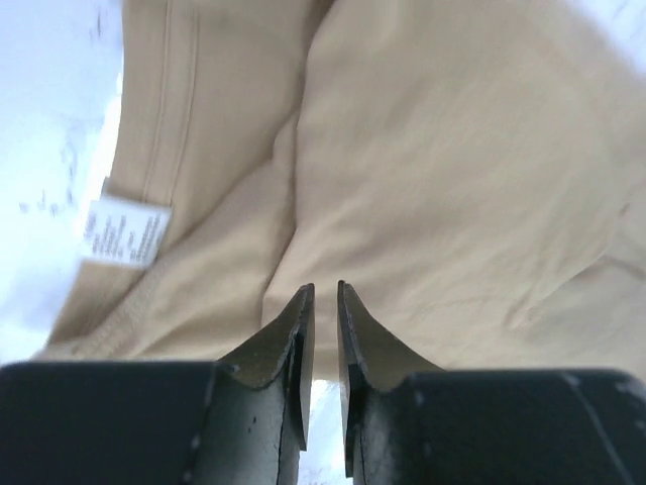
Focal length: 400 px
Prompt: Compute the depth of point x=98, y=110 in camera coordinates.
Response: The camera is separated from point x=98, y=110 by 0.148 meters.

Prompt: Camera distance of point x=271, y=19?
Response: Measured from the camera, point x=271, y=19 is 0.149 meters away.

Prompt: Based on this photo, what's the distance between point x=50, y=229 and point x=539, y=276?
Response: The real-world distance between point x=50, y=229 and point x=539, y=276 is approximately 0.274 meters.

Prompt: Is point x=422, y=137 or point x=263, y=62 the nearer one?
Response: Looking at point x=422, y=137 and point x=263, y=62, what sits nearer the lens is point x=263, y=62.

Prompt: Find which of point x=539, y=276 and point x=50, y=229 lies farther from the camera.
Response: Of point x=539, y=276 and point x=50, y=229, the camera is farther from point x=539, y=276.

Prompt: How far into the scene is point x=90, y=239, counting from the camera?
Response: Relative to the camera, point x=90, y=239 sits at a depth of 0.161 meters.

